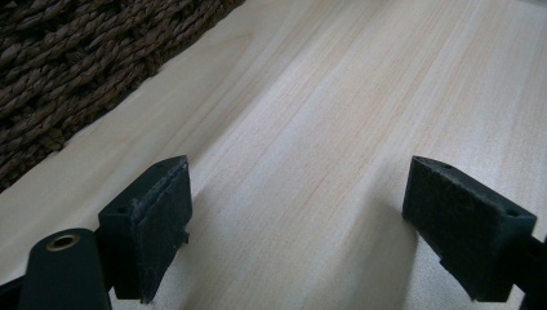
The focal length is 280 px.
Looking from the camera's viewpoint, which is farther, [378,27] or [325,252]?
[378,27]

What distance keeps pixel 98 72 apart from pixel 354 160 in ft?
0.352

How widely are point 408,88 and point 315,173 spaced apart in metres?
0.065

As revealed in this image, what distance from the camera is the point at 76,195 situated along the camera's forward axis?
106 mm

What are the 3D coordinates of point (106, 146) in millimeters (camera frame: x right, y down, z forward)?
(-69, -4, 116)

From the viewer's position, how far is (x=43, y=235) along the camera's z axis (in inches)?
3.88

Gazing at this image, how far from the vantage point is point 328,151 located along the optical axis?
0.116 m

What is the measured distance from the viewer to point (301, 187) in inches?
4.26

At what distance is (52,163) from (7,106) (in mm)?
28

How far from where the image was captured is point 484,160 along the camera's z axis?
114mm

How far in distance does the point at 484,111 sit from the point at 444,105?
0.018 metres

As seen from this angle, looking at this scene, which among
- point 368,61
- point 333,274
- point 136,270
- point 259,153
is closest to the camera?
point 136,270

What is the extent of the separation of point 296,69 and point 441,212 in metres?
0.092

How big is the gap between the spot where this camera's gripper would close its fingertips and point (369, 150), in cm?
3.2

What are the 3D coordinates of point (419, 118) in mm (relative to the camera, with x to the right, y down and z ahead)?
(65, -17, 124)

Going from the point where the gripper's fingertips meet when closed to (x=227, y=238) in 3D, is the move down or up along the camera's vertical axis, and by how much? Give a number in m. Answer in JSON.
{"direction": "down", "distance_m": 0.022}

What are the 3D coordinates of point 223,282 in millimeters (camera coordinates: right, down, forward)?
(-16, 42, 92)

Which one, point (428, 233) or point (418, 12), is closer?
point (428, 233)

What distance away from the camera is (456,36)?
0.150 m

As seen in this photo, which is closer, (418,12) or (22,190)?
(22,190)

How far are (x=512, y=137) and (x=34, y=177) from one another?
0.198m

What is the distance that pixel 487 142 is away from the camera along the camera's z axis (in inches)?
4.65

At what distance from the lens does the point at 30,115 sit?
0.098 meters

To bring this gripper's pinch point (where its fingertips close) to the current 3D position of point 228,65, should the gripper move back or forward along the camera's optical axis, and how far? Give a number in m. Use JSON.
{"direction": "forward", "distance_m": 0.025}

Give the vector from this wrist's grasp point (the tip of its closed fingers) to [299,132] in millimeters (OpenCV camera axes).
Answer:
(2, -17, 7)

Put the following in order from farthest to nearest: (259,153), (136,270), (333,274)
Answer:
(259,153) > (333,274) > (136,270)

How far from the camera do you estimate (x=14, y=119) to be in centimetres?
9.5
